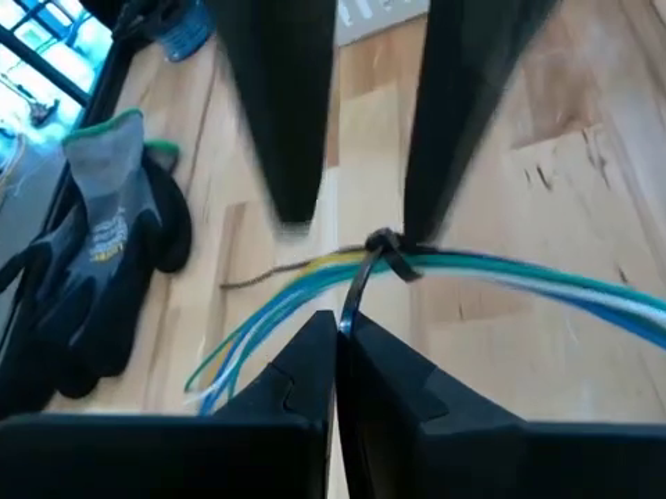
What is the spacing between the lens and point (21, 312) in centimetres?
31.1

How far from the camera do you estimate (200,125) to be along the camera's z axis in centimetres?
36.9

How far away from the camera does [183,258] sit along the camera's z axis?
0.299m

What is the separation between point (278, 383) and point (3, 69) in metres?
3.557

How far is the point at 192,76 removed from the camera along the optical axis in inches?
16.40

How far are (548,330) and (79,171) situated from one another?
0.357 m

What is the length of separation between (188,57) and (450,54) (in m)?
0.423

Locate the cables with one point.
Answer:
(516,283)

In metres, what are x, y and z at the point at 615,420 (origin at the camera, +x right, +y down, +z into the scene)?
(0.096, 0.059, 0.159)

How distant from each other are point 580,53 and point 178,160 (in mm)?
284

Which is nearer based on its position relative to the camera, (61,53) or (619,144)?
(619,144)

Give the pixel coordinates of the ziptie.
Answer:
(357,283)

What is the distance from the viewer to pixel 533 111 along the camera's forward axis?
23.1cm

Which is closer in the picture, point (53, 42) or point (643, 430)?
point (643, 430)

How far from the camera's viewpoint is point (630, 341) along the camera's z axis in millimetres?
168

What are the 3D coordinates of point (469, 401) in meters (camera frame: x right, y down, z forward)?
(0.019, 0.021, 0.064)

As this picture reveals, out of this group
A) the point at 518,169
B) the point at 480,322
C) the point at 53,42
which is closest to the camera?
the point at 480,322

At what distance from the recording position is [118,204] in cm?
33.7

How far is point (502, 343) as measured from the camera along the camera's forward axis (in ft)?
0.614
